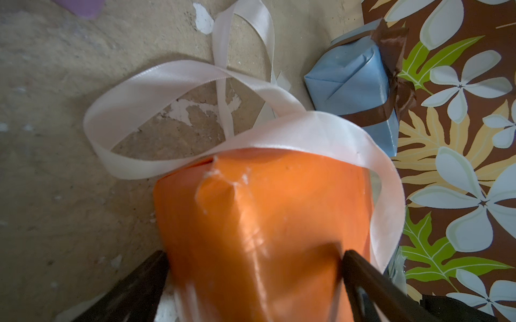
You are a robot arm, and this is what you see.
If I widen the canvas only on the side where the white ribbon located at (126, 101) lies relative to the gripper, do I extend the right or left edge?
left
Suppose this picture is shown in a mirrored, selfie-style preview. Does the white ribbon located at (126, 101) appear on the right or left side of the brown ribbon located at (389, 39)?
right
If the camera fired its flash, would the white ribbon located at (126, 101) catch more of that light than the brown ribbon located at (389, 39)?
yes
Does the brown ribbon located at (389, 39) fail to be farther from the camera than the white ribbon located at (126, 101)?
no
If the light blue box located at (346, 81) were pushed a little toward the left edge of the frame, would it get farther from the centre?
no
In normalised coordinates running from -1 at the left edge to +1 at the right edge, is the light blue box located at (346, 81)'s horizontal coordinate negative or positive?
positive
